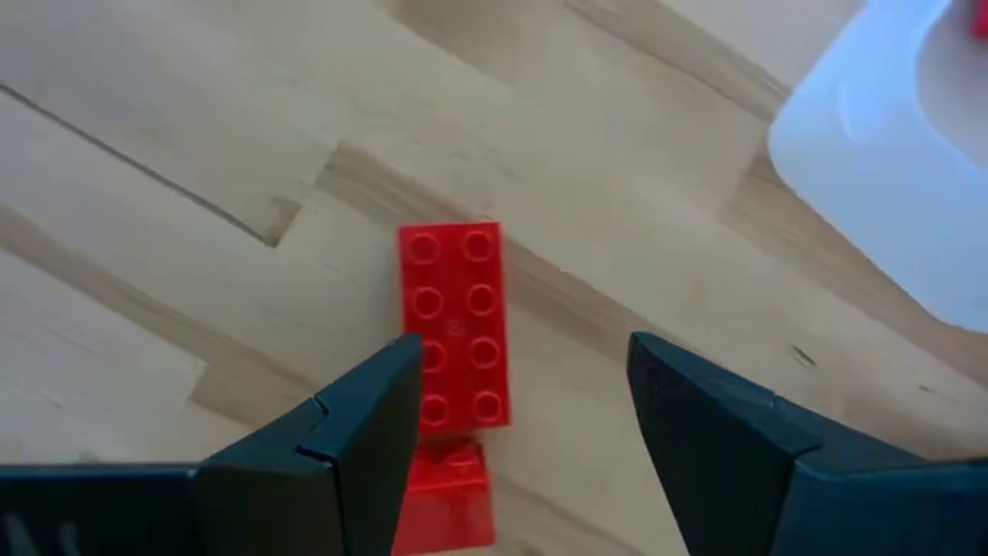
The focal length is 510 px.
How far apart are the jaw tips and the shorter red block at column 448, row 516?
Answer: approx. 6.5 cm
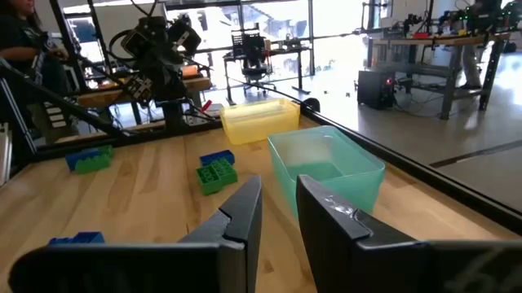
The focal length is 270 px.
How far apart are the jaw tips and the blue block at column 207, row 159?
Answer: approx. 43.4 cm
